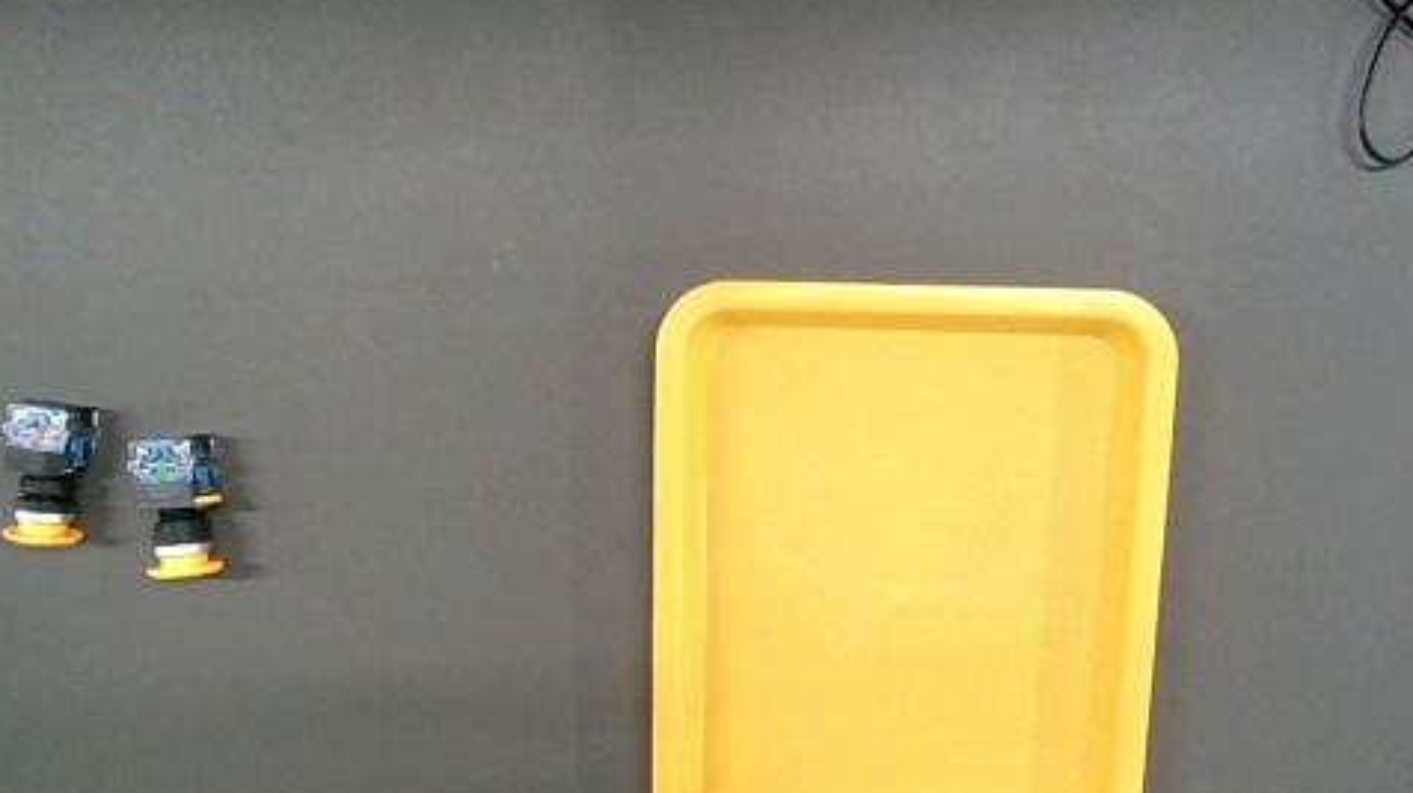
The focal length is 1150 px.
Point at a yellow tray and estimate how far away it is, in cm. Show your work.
Pixel: (912, 479)
Endpoints: (654, 585), (1155, 598)
Span in pixels = sqrt((1155 - 654)**2 + (598 - 585)**2) = 501 px
True span ~ 26.5 cm
Distance from the camera = focal length * true span / span in pixels = 1150 * 26.5 / 501 = 60.8 cm
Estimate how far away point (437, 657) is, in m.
0.659
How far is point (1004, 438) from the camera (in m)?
0.615
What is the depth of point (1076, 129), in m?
0.588
